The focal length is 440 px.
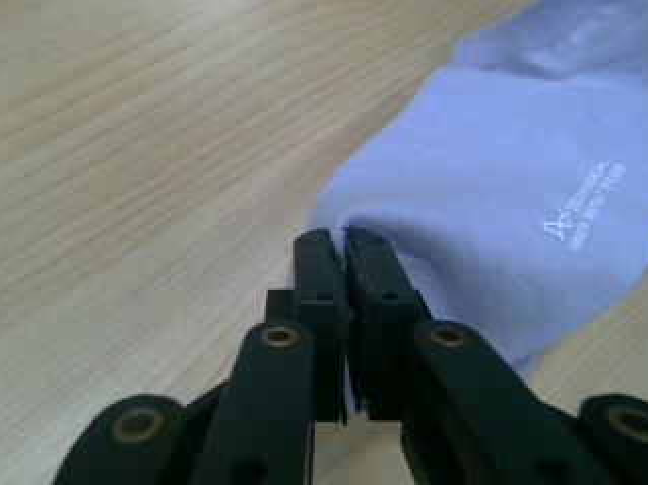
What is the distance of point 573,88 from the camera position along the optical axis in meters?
0.149

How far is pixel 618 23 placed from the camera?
0.470ft

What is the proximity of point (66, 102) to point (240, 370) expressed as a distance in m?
0.151

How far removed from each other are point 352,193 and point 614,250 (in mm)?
62

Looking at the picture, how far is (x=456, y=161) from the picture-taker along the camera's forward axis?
0.441ft

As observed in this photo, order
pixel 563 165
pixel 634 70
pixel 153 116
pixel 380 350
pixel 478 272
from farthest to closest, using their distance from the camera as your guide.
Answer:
pixel 153 116
pixel 634 70
pixel 563 165
pixel 478 272
pixel 380 350

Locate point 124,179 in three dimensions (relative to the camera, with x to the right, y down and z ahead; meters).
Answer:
(-0.072, -0.023, 0.154)

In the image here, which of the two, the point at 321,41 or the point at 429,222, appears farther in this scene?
the point at 321,41

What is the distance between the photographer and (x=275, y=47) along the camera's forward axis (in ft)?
0.618

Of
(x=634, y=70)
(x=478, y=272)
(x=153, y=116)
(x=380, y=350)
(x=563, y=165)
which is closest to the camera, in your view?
(x=380, y=350)

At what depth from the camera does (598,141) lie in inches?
5.02

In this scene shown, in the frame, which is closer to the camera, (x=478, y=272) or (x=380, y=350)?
(x=380, y=350)

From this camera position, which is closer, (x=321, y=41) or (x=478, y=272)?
(x=478, y=272)

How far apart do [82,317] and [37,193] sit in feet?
0.162

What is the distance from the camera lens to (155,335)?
0.135m

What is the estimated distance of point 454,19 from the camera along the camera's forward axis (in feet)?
0.692

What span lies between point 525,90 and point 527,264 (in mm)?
83

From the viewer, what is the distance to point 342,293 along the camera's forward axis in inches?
3.17

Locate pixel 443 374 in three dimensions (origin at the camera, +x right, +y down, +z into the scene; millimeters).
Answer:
(17, 19, 63)

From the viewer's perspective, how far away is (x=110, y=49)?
0.175 metres

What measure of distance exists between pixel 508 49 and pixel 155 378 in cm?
16.7

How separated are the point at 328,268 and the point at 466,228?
3.4cm

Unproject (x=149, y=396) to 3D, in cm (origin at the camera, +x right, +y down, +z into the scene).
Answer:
(-2.5, 2.2, 6.0)
